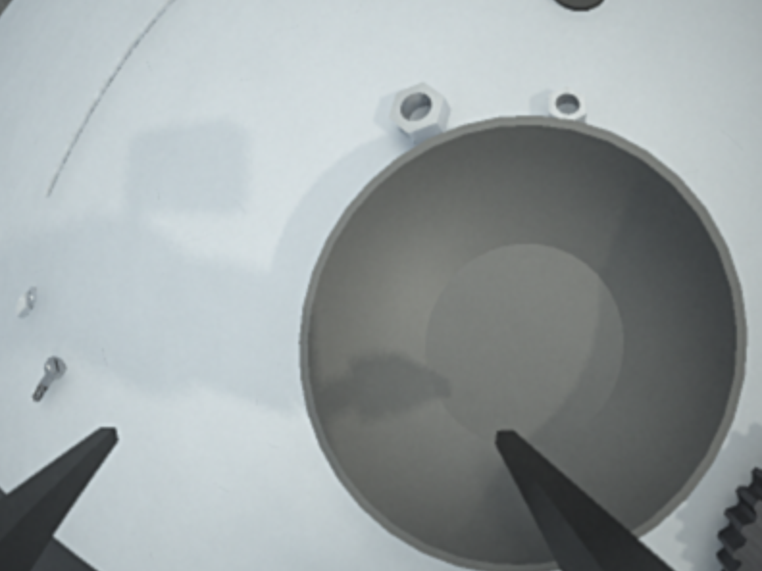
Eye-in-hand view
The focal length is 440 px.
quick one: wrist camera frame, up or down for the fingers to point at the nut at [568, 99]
up

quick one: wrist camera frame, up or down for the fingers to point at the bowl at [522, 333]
up

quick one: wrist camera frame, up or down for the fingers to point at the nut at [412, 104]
up

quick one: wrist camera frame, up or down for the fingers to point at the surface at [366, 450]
down

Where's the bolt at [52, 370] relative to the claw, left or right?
left

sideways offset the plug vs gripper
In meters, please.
left: 0.242 meters

